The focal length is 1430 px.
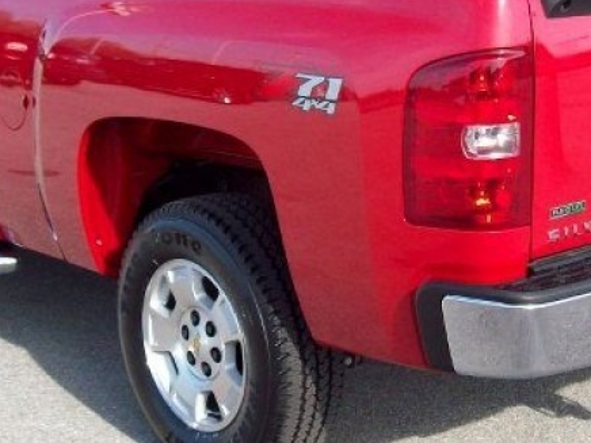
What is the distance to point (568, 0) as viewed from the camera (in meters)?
3.35

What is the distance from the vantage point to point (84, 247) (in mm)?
4613

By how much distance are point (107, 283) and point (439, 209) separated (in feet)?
10.5

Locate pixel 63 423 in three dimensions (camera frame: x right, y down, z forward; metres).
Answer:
(-0.77, 0.67, 4.76)

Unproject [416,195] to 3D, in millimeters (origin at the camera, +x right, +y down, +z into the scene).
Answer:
(289, -61, 3410)

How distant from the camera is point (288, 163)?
370 cm

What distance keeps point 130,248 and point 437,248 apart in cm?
127

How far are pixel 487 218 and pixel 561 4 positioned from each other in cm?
53

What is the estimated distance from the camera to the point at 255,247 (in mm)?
3951

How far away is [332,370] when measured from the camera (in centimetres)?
404

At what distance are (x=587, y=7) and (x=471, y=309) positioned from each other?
0.77m

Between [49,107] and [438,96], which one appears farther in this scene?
[49,107]

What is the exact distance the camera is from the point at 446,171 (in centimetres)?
335

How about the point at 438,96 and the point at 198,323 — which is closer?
the point at 438,96

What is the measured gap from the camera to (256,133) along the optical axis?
3751mm

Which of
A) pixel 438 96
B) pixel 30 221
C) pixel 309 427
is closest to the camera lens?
pixel 438 96

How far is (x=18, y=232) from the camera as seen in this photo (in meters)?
4.92

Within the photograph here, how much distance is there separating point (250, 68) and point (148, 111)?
48cm

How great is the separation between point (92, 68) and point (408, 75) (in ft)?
4.13

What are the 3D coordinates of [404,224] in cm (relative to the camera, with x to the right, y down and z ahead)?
(26, 1, 345)

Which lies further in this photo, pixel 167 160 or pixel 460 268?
pixel 167 160

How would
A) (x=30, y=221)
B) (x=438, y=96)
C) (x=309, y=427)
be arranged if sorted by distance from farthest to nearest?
(x=30, y=221) → (x=309, y=427) → (x=438, y=96)

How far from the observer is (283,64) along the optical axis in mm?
3655
